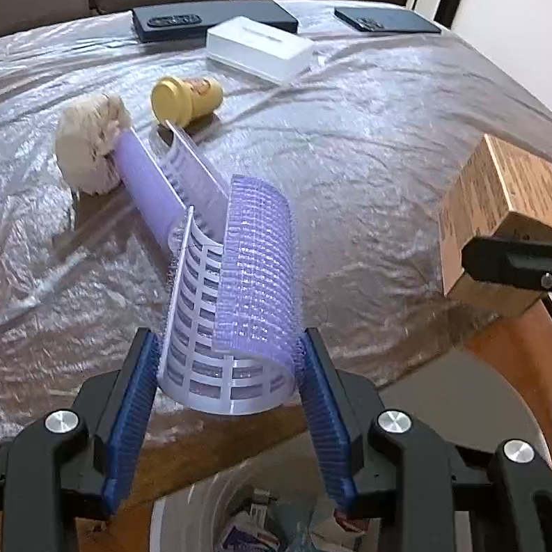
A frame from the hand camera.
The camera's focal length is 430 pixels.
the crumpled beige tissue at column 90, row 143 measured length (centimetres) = 5.4
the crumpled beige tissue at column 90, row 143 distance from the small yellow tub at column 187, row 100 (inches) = 3.1
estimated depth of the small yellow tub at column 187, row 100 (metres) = 0.256
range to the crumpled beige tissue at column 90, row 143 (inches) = 7.9
